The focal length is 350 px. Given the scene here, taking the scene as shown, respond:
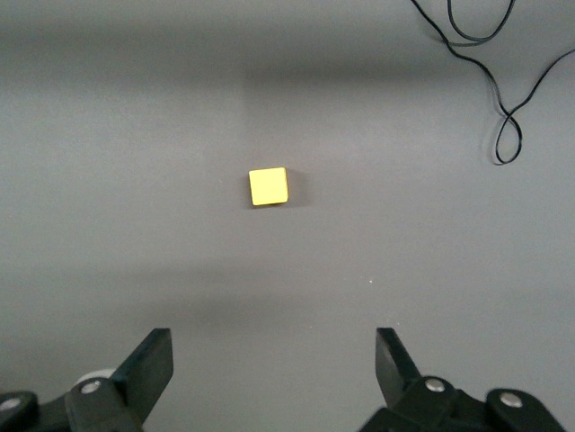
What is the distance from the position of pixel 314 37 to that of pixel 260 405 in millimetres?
615

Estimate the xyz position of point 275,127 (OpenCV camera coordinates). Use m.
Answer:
(-0.023, -0.140, 0.540)

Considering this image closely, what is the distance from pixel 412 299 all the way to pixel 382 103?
1.047 ft

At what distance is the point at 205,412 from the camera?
614 mm

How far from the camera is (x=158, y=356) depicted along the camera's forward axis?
0.452ft

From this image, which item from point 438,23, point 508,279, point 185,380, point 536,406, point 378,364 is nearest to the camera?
point 536,406

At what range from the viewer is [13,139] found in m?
0.555

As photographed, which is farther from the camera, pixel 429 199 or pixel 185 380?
pixel 185 380

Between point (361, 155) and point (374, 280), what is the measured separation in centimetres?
20.4

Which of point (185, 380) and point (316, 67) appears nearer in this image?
point (316, 67)

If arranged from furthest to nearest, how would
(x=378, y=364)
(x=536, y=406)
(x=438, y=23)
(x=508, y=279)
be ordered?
(x=508, y=279) > (x=438, y=23) > (x=378, y=364) > (x=536, y=406)

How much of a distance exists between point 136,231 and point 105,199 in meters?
0.072

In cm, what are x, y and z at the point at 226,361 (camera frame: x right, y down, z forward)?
(-10.9, 24.9, 59.9)

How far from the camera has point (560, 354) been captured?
22.83 inches

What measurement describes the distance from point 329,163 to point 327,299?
222 mm

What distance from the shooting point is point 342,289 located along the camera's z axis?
22.60 inches

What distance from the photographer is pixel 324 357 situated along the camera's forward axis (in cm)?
59.3

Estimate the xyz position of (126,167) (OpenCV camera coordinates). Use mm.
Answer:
(-263, -79, 556)

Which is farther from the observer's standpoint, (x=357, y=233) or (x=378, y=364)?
(x=357, y=233)

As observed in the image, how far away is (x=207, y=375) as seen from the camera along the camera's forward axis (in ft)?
1.981

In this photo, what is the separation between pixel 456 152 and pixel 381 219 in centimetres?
15.5

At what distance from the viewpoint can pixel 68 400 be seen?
101 mm

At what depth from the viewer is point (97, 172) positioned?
0.558 meters
